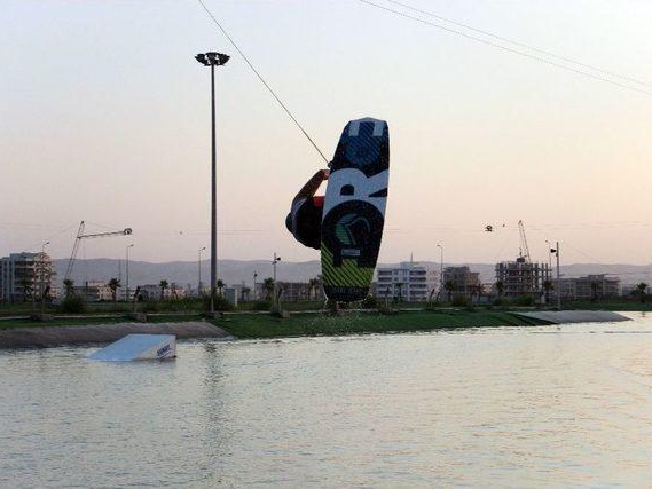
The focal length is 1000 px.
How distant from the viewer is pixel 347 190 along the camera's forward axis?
13.3 metres

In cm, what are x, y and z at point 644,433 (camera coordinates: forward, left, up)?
(2547, -814, -483)

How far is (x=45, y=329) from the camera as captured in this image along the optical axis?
188 ft

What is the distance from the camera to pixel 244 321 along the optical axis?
71309 millimetres

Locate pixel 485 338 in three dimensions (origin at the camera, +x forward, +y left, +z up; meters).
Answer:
(72.94, -11.65, -6.87)

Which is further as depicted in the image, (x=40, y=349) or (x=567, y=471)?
(x=40, y=349)

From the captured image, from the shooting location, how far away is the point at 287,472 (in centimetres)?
2059

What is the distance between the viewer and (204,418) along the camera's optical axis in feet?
92.2

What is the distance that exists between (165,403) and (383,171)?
1958 centimetres

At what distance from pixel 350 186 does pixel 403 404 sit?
19319mm

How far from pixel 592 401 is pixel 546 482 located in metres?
14.1

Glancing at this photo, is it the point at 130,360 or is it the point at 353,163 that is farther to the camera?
the point at 130,360

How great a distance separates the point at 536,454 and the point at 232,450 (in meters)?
6.97

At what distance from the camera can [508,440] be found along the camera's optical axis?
24.4 metres

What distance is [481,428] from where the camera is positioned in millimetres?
26252

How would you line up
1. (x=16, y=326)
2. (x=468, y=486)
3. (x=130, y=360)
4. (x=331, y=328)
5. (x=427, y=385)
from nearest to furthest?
(x=468, y=486)
(x=427, y=385)
(x=130, y=360)
(x=16, y=326)
(x=331, y=328)

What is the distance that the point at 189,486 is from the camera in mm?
19202

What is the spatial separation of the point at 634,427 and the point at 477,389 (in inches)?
385

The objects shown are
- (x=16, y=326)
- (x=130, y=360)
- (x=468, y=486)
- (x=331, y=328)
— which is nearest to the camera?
(x=468, y=486)

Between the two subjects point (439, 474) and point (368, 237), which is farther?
point (439, 474)

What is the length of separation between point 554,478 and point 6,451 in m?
12.1

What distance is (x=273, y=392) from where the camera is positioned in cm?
3478

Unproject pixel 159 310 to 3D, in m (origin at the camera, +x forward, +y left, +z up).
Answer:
(78.87, 13.14, -5.26)
